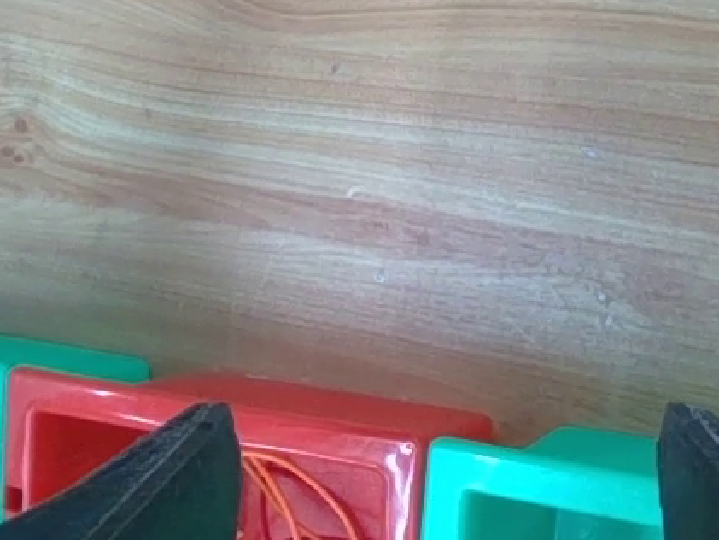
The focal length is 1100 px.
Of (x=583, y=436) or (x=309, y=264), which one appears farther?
(x=309, y=264)

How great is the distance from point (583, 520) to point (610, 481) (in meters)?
0.09

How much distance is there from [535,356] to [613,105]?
7.4 cm

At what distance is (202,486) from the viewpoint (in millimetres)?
130

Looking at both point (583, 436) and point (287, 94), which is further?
point (287, 94)

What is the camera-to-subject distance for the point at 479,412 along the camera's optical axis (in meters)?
0.32

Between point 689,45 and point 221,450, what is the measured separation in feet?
0.67

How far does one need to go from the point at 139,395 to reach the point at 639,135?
0.492 ft

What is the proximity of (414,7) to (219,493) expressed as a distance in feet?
0.72

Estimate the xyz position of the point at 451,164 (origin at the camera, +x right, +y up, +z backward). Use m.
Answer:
(0.028, 0.031, -0.325)

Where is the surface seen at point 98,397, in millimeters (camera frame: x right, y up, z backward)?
(-65, -32, -284)

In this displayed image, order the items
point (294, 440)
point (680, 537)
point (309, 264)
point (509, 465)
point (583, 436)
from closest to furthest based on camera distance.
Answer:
point (680, 537) → point (509, 465) → point (294, 440) → point (583, 436) → point (309, 264)

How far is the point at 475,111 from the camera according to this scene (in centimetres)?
32.1

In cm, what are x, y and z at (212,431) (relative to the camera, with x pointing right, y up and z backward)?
(-1.8, -2.0, -13.7)

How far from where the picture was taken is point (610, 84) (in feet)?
0.99

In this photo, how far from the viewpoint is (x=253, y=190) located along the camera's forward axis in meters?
0.35

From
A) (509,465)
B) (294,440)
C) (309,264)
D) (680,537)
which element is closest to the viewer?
(680,537)

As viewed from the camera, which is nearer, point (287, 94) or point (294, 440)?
point (294, 440)

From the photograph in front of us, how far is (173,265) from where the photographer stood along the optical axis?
1.211 ft

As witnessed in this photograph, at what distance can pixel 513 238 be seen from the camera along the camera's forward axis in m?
0.32

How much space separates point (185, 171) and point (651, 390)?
165 mm

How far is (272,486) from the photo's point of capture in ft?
1.10

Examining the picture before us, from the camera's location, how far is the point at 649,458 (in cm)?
27.2
